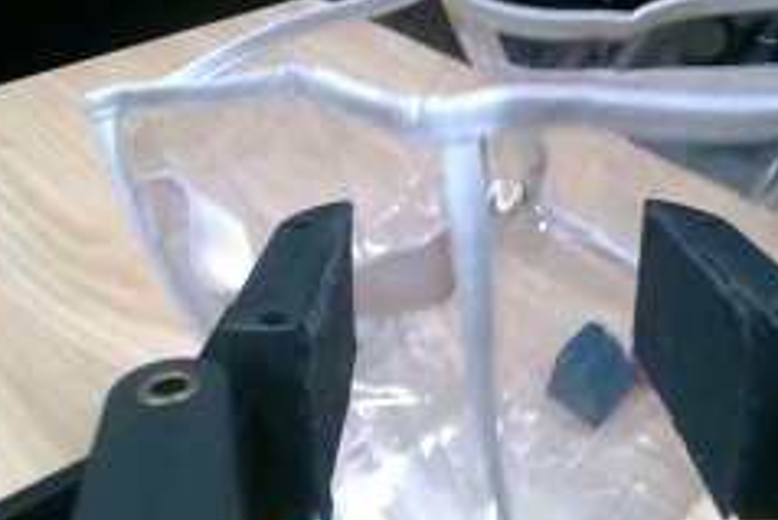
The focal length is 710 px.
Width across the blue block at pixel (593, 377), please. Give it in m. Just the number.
0.038

